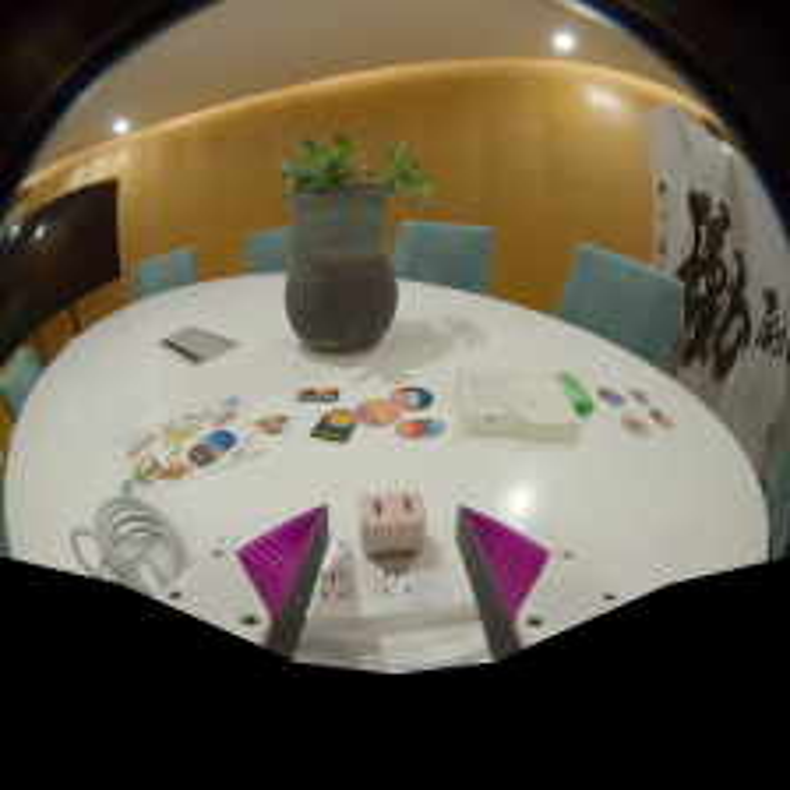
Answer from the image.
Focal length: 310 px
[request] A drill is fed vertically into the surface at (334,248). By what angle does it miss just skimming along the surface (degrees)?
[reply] 4 degrees.
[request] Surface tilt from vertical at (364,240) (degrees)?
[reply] 2 degrees.
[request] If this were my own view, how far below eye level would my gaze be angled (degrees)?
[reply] 33 degrees.
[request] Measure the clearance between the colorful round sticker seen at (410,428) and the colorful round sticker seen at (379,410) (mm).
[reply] 13 millimetres.
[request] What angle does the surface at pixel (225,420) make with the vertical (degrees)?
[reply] 89 degrees.
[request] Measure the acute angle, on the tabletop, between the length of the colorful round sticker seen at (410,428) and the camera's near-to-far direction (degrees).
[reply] 90 degrees.
